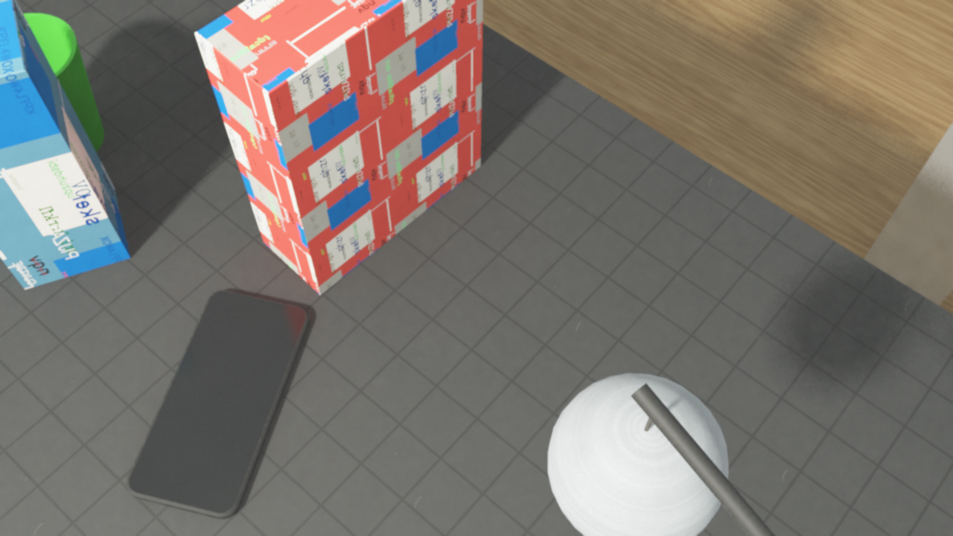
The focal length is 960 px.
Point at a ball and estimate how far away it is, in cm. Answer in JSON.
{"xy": [632, 461], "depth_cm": 33.0}
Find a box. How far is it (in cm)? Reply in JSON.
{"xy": [346, 117], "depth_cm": 57.1}
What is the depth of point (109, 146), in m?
0.753
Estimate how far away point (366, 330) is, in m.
0.669
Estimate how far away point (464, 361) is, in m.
0.657
